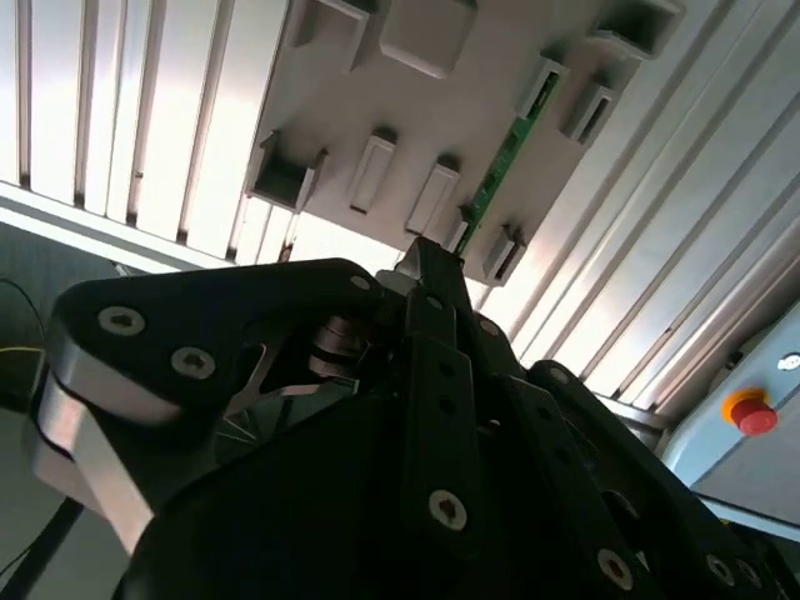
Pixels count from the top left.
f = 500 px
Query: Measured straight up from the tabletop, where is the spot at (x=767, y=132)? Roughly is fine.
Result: 0 centimetres.
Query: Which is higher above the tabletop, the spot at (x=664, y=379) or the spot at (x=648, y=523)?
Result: The spot at (x=648, y=523).
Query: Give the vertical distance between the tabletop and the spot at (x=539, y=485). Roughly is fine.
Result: 29 centimetres.
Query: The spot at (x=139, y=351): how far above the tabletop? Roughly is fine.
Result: 29 centimetres.
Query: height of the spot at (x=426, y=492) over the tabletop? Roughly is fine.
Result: 30 centimetres.
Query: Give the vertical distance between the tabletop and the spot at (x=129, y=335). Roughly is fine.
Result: 29 centimetres.
